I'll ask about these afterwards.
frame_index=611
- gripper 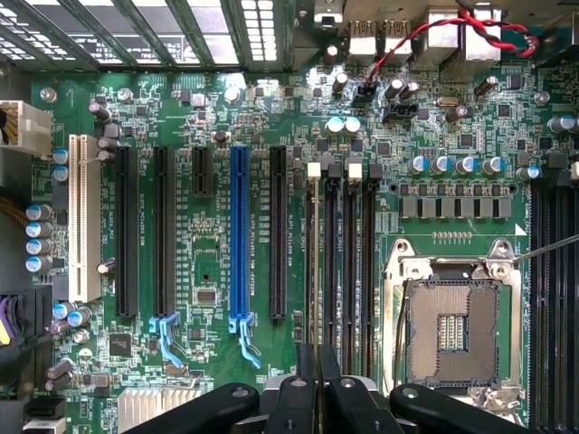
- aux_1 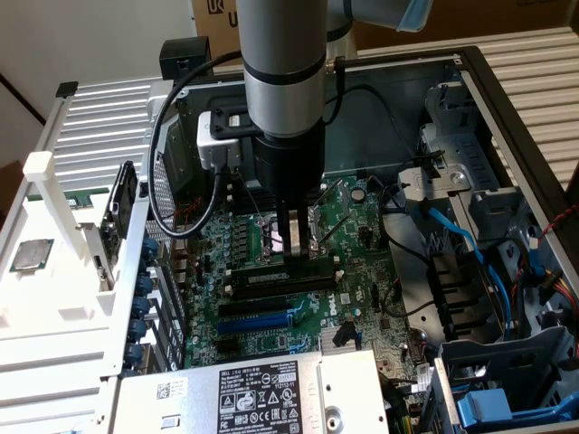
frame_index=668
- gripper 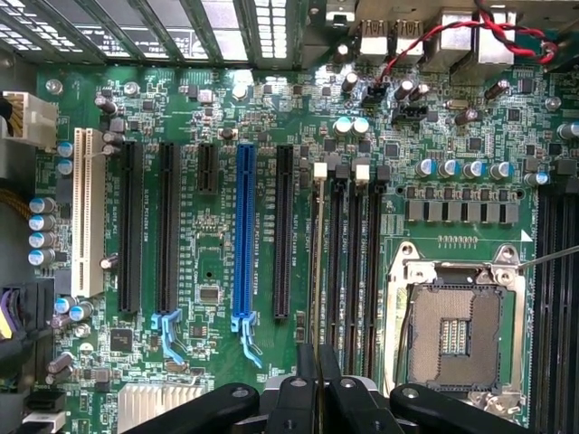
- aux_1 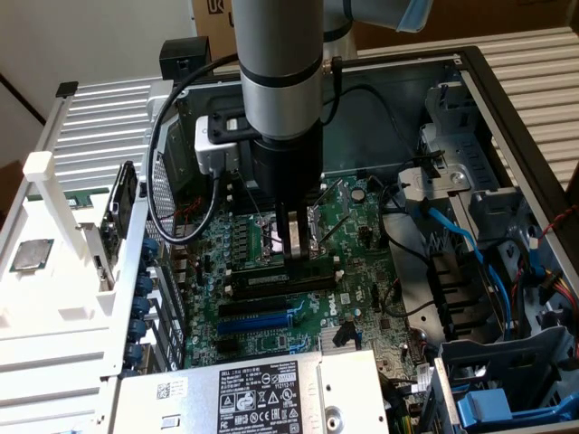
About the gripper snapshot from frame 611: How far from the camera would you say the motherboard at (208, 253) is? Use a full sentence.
The motherboard at (208, 253) lies at roughly 19.6 cm from the camera.
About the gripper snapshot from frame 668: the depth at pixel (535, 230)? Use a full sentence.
Pixel (535, 230) is at a depth of 19.5 cm.
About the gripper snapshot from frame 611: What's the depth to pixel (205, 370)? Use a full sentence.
Relative to the camera, pixel (205, 370) sits at a depth of 19.6 cm.
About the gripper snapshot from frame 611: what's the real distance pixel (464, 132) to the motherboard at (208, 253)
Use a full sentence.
Measured point to point, pixel (464, 132) and the motherboard at (208, 253) are 15.7 cm apart.
